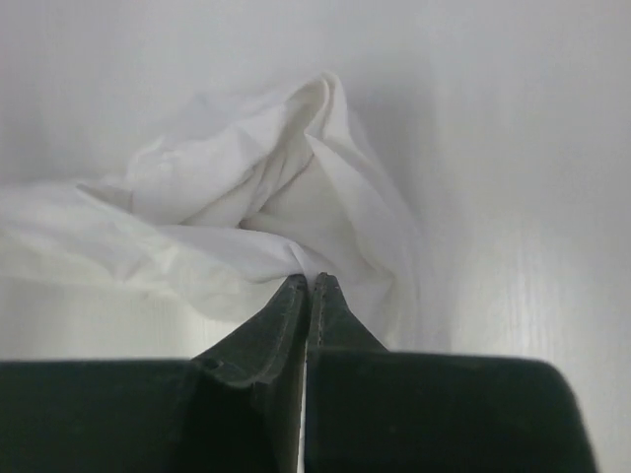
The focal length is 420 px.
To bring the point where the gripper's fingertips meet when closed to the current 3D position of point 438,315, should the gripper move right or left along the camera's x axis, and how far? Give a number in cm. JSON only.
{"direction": "right", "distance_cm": 8.5}

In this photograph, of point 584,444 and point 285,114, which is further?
point 285,114

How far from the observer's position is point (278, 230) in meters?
0.30

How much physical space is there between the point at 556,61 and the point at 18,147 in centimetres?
45.2

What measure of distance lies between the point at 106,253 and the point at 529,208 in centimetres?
29.9

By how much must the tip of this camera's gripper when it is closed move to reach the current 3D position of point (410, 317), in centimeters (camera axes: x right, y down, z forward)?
(6.7, 3.7, 13.2)

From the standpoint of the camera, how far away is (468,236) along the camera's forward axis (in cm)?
27.6

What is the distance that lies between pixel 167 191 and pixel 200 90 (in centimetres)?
9.2

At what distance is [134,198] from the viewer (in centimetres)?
31.6

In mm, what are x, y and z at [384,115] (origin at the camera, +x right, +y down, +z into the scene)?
(48, -84, 294)

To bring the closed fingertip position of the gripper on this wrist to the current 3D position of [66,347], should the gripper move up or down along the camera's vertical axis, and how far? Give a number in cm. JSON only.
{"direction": "down", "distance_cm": 8.0}

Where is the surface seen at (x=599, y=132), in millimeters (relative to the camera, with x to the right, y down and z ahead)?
(175, -64, 254)

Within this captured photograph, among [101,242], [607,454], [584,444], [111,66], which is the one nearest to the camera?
[584,444]

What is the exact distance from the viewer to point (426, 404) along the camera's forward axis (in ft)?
0.10

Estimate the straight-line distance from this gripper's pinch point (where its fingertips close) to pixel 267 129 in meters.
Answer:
0.16

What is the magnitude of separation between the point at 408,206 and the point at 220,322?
0.545 feet

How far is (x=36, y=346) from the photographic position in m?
0.38

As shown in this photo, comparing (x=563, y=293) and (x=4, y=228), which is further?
(x=4, y=228)

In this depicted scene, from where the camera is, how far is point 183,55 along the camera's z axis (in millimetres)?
345

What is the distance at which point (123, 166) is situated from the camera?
35.9 centimetres

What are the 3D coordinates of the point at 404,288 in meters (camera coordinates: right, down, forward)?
(0.059, 0.034, 0.279)

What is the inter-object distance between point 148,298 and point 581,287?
315mm

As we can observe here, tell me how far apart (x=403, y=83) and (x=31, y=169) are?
34.2cm

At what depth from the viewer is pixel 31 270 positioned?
34.3 cm

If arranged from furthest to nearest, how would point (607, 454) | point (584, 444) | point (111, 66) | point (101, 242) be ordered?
point (111, 66)
point (101, 242)
point (607, 454)
point (584, 444)

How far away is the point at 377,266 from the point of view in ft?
0.91

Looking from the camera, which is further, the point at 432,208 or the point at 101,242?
the point at 101,242
